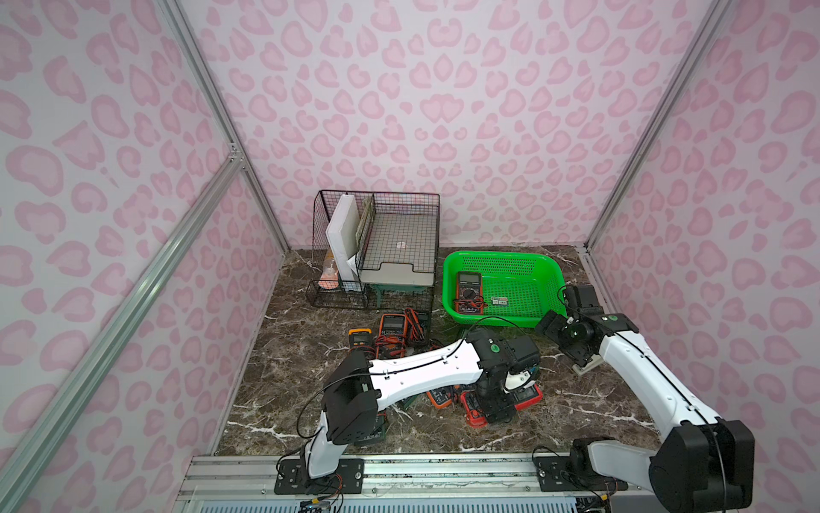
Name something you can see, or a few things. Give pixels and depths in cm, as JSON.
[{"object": "grey tray on rack", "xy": [394, 244], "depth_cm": 108.1}, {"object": "black wire mesh rack", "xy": [371, 249], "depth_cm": 106.4}]
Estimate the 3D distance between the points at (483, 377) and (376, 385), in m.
0.188
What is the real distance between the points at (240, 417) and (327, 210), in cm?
68.0
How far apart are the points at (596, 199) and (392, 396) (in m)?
1.021
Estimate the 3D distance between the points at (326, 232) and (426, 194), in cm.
35.6
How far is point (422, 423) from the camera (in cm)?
82.7
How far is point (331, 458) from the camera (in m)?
0.595
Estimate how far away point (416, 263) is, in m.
0.901
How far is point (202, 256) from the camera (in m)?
0.827
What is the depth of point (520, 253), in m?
1.221
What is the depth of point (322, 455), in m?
0.563
